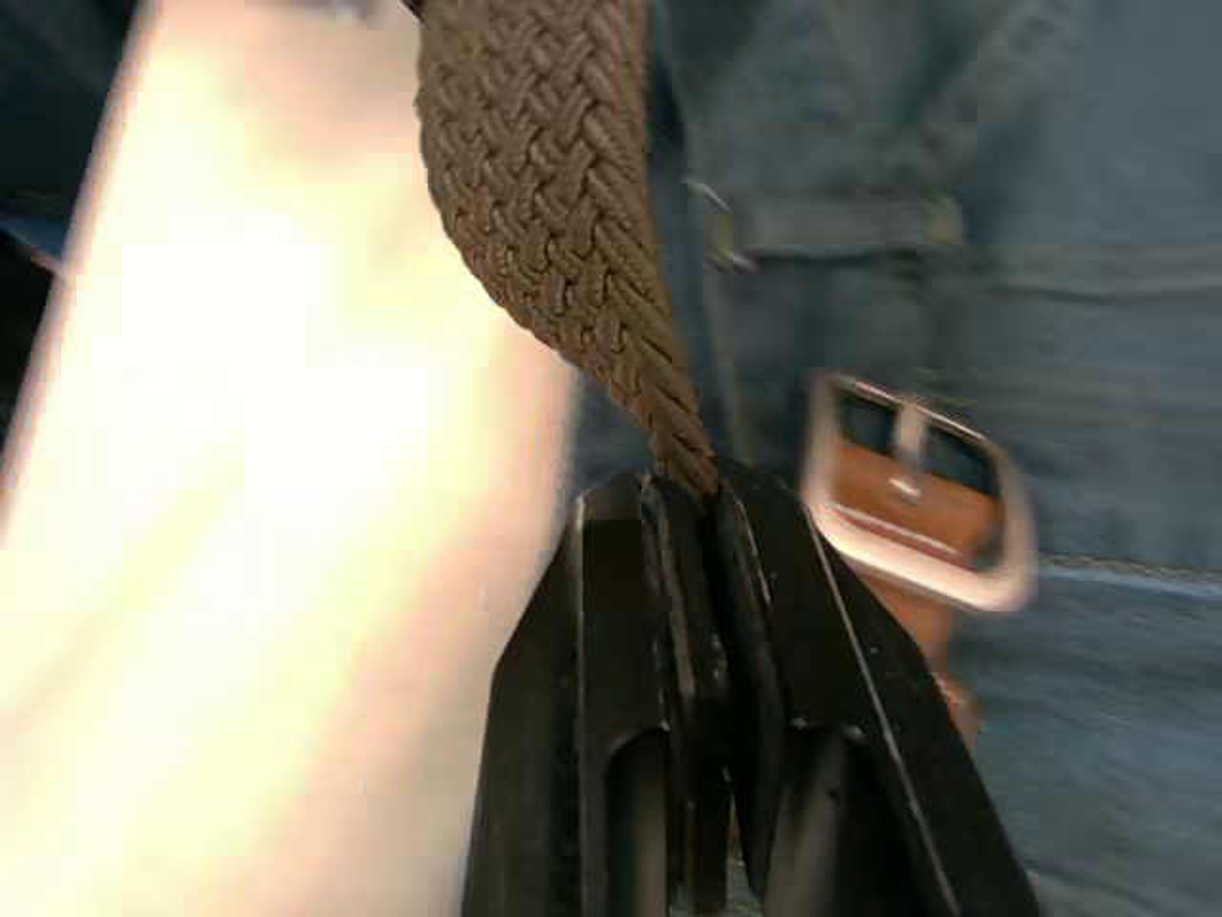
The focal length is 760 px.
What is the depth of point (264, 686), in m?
0.162
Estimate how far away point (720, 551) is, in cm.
7.1
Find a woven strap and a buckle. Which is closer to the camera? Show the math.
Woven strap: at (531, 85), depth: about 7.9 cm
Buckle: at (990, 591), depth: about 12.0 cm
Comparison: 7.9 < 12.0
Answer: woven strap
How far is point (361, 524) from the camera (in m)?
0.173
